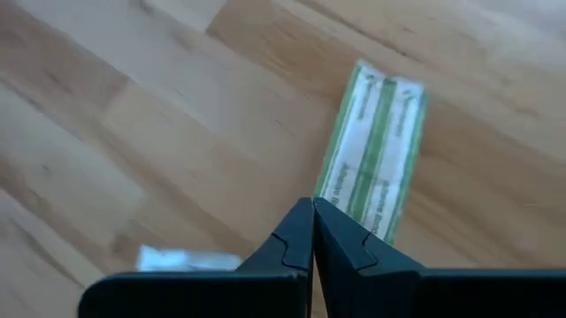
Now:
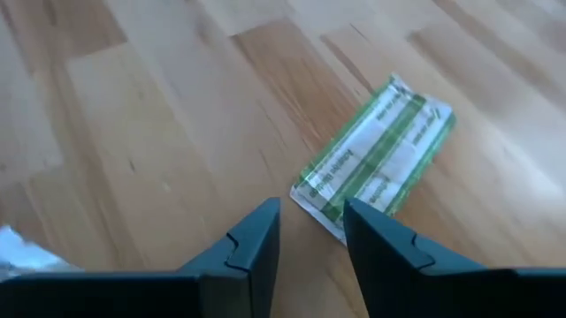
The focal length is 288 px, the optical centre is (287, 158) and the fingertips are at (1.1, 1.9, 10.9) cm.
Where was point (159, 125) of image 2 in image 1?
[194, 136]
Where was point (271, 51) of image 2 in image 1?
[243, 26]
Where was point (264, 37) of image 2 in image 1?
[231, 15]
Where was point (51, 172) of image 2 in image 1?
[146, 204]
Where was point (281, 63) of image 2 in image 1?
[257, 34]
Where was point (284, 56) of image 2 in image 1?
[256, 26]
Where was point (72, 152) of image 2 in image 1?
[147, 183]
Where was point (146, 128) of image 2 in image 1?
[186, 143]
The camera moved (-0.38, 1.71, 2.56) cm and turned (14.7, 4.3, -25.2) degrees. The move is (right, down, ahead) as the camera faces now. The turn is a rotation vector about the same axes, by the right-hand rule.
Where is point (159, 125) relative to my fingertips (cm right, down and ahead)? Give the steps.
Same point in image 1: (194, 136)
Lens distortion: small
Corrected for the turn = (194, 136) rotated by (-14.7, -4.3, 25.2) degrees = (173, 165)
Shift in y = 165 - 125 = 40 px
Pixels from centre = 165 - 158 = 7 px
Depth = (focal length * move down - pixels from centre * move ahead) / shift = (288 * 1.71 - 7 * 2.56) / 40 = (492.48 - 17.92) / 40 = 474.56 / 40 = 11.9 cm
Right of the camera = (x - centre x) * depth / focal length = (159 - 287) * 11.9 / 288 = -5.3 cm
Down from the camera = (y - centre y) * depth / focal length = (125 - 158) * 11.9 / 288 = -1.4 cm
Offset = (right, down, depth) - fingertips = (-5.3, -1.4, 11.9) - (1.1, 1.9, 10.9) = (-6.4, -3.3, 1.0) cm
Would the fingertips close on that exact spot? no
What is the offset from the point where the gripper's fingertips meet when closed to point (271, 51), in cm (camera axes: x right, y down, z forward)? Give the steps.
Same point in image 1: (243, 26)
Lens distortion: small
Corrected for the turn = (243, 26) rotated by (-14.7, -4.3, 25.2) degrees = (267, 95)
Shift in y = 95 - 51 = 44 px
Pixels from centre = 95 - 158 = -63 px
Depth = (focal length * move down - pixels from centre * move ahead) / shift = (288 * 1.71 - (-63) * 2.56) / 44 = (492.48 - (-161.28)) / 44 = 653.76 / 44 = 14.9 cm
Right of the camera = (x - centre x) * depth / focal length = (271 - 287) * 14.9 / 288 = -0.8 cm
Down from the camera = (y - centre y) * depth / focal length = (51 - 158) * 14.9 / 288 = -5.5 cm
Offset = (right, down, depth) - fingertips = (-0.8, -5.5, 14.9) - (1.1, 1.9, 10.9) = (-1.9, -7.4, 4.0) cm
Would the fingertips close on that exact spot? no
